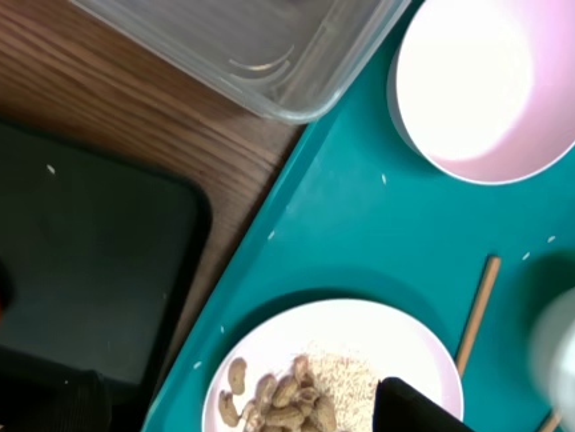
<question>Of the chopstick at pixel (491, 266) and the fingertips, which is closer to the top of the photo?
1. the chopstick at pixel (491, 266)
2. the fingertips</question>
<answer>1. the chopstick at pixel (491, 266)</answer>
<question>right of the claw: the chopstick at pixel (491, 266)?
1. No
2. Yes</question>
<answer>2. Yes</answer>
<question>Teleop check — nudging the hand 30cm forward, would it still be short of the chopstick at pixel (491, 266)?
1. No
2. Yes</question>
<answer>1. No</answer>
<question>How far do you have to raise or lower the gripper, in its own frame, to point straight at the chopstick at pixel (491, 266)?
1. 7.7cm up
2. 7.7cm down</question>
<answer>2. 7.7cm down</answer>
